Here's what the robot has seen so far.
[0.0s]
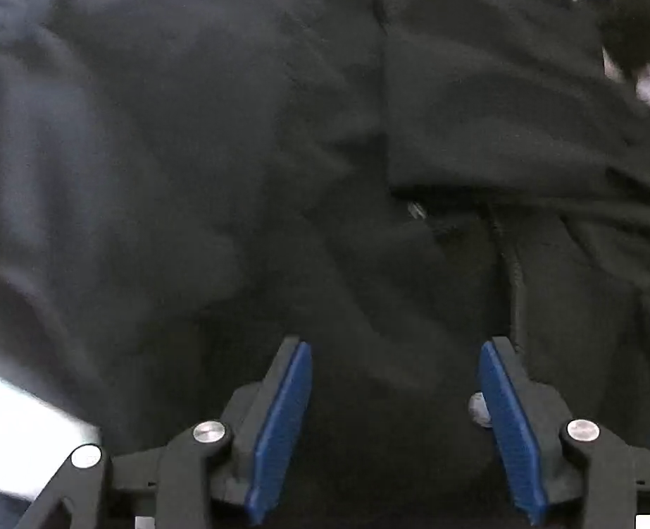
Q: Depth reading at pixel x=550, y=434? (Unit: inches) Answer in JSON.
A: {"result_in": 2.8}
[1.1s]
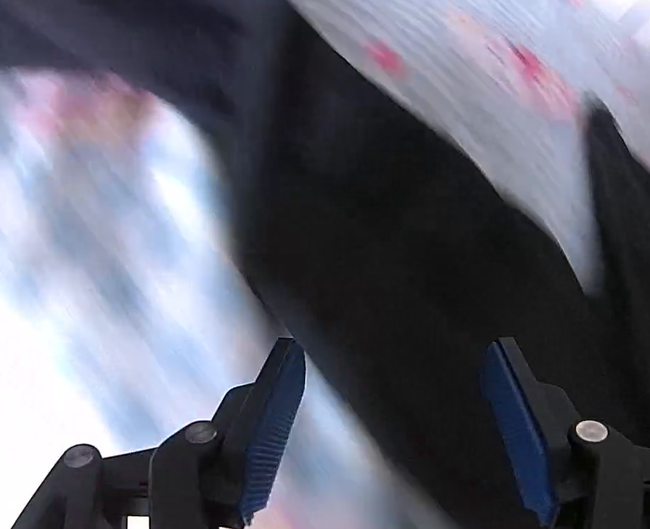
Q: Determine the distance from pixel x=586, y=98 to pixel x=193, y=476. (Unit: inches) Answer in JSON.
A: {"result_in": 24.6}
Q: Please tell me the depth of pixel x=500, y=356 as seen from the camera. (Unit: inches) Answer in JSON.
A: {"result_in": 4.0}
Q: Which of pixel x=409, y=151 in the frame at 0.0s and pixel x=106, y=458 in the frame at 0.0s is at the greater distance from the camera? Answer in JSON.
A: {"result": "pixel x=409, y=151 in the frame at 0.0s"}
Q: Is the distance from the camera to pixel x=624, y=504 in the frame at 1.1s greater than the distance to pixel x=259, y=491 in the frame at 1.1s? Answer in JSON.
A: {"result": false}
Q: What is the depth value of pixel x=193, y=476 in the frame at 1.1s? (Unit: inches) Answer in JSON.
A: {"result_in": 2.7}
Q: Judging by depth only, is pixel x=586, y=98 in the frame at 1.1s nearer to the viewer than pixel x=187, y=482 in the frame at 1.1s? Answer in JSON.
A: {"result": false}
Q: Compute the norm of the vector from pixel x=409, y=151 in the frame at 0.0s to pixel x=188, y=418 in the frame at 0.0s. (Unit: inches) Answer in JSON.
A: {"result_in": 6.6}
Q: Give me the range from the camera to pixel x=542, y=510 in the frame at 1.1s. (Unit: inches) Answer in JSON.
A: {"result_in": 2.5}
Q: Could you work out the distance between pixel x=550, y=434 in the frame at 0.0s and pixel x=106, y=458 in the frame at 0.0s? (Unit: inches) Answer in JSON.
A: {"result_in": 3.5}
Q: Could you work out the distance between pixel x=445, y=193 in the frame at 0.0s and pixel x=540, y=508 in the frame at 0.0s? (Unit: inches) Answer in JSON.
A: {"result_in": 6.9}
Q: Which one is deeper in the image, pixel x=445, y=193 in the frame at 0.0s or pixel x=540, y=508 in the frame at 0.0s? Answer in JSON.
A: {"result": "pixel x=445, y=193 in the frame at 0.0s"}
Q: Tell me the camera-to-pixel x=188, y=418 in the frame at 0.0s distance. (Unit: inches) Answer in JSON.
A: {"result_in": 6.7}
